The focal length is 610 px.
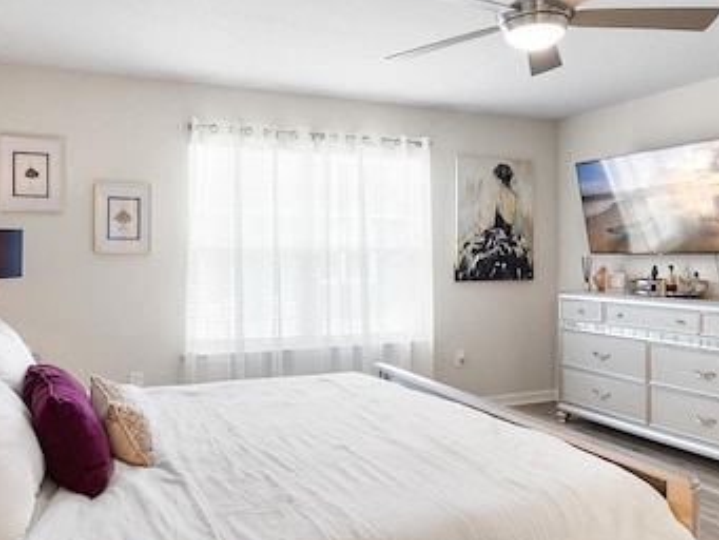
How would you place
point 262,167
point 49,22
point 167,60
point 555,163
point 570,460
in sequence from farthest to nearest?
point 555,163 → point 262,167 → point 167,60 → point 49,22 → point 570,460

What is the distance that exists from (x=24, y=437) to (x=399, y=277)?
3.64 meters

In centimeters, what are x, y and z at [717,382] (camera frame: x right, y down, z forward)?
(218, 69, 383)

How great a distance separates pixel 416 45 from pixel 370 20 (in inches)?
18.8

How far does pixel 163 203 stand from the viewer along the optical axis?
13.6 ft

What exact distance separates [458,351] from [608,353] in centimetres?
118

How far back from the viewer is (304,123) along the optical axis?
4586 millimetres

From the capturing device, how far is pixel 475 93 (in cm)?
463

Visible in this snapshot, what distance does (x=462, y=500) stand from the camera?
1.58 metres

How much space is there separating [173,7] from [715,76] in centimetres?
361

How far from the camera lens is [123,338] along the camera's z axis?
4.05 m

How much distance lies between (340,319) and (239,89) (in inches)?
73.1

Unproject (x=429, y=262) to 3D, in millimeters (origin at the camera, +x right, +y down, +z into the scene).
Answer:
(546, -57, 4960)

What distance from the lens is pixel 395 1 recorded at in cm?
292

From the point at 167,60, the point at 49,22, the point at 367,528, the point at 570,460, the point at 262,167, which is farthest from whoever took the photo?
the point at 262,167

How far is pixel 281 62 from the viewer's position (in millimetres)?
3799

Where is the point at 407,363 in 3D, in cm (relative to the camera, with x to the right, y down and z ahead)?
(37, 76, 491)

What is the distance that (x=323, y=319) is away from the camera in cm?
461

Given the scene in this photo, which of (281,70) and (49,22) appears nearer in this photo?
(49,22)

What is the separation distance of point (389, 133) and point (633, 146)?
1912 millimetres

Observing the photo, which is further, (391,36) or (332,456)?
(391,36)

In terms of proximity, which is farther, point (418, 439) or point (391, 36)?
point (391, 36)

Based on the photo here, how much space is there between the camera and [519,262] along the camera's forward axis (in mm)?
5471
